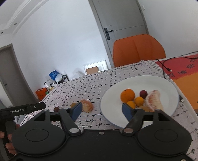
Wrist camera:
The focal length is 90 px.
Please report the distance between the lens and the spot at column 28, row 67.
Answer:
roughly 79.0 inches
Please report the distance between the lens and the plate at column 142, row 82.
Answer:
roughly 11.2 inches
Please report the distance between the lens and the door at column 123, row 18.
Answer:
roughly 53.1 inches
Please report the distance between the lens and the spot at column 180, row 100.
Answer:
roughly 6.9 inches
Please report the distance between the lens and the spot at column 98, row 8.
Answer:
roughly 51.3 inches
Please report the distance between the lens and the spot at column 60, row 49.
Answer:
roughly 69.4 inches
